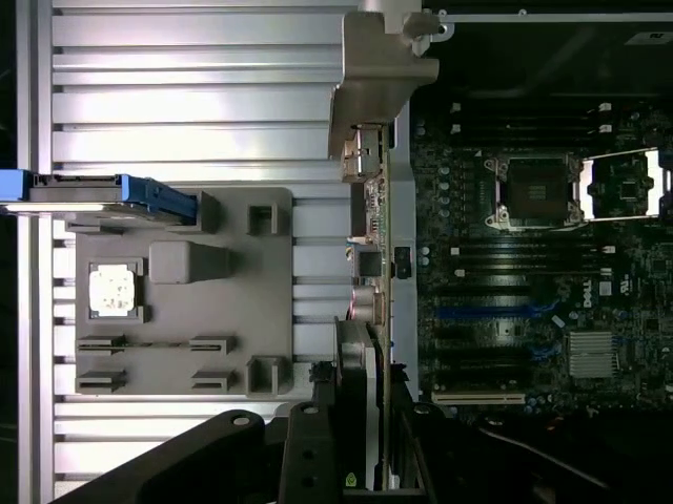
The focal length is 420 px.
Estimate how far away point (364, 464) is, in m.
0.125
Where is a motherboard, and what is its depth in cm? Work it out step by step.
Position in the image: (545, 233)
Endpoints: (541, 101), (544, 413)
Size in the image = sqrt((544 - 541)^2 + (413 - 101)^2) = 312 px
Physical size: about 30.6 cm
Distance from the camera = focal length * physical size / size in the image = 420 * 30.6 / 312 = 41.2 cm
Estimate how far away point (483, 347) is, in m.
0.402
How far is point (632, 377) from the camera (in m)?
0.402
